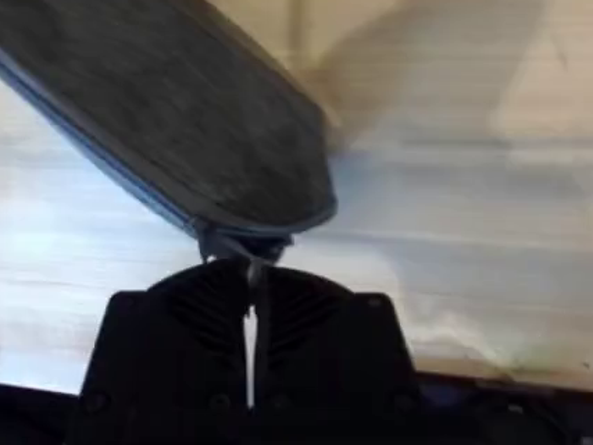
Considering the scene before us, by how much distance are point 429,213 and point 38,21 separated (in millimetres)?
215

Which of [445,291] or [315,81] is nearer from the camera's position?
[315,81]

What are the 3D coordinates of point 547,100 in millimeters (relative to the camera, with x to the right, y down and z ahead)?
(119, -58, 257)

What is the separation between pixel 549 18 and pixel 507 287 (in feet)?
0.48

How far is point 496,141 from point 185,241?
0.19m

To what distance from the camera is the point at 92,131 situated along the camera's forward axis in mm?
172

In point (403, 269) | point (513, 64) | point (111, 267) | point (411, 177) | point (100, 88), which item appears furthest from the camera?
point (111, 267)

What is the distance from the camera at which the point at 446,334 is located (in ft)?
1.08

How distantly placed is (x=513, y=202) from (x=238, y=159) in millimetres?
155

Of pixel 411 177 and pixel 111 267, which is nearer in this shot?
pixel 411 177

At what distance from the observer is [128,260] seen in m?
0.34

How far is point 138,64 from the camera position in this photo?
20.2 centimetres

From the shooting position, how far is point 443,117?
0.875 feet

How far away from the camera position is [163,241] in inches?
12.85

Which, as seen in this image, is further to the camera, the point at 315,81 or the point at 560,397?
the point at 560,397

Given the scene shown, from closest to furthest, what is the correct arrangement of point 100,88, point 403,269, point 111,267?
point 100,88 < point 403,269 < point 111,267

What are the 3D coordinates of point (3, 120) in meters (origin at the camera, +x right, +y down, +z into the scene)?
(-0.182, -0.064, 0.300)

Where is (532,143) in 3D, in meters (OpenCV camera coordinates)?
(0.117, -0.039, 0.267)

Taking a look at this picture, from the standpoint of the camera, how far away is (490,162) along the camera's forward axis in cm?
27.4

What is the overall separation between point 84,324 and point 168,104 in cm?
23.8

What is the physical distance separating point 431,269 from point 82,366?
0.28m

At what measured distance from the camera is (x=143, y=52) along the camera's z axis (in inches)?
8.17

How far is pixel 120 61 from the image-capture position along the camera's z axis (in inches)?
7.73
